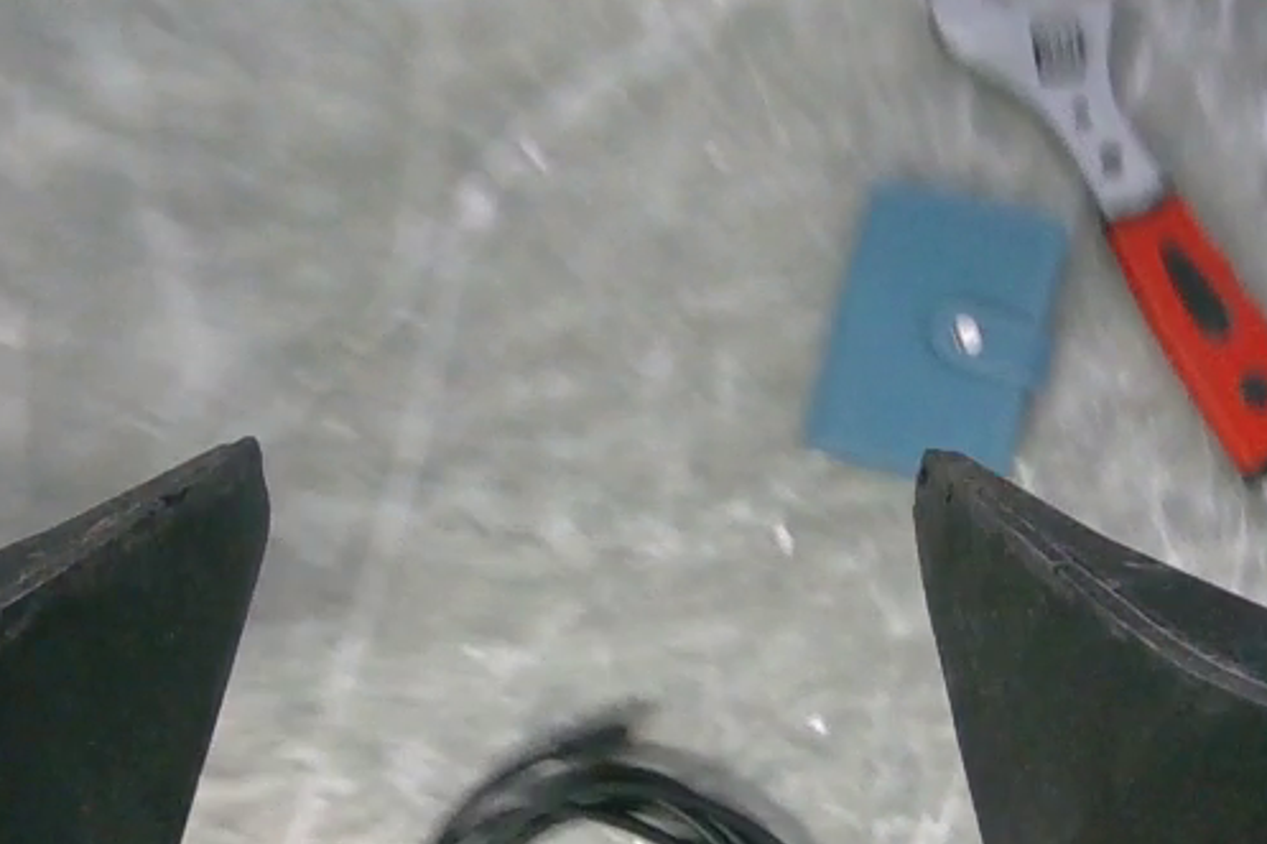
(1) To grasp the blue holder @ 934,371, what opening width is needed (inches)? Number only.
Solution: 3.1
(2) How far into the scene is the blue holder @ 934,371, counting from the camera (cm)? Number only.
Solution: 41.7
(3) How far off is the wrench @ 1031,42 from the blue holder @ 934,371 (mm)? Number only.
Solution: 134
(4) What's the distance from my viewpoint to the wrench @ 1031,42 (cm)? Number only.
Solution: 42.8
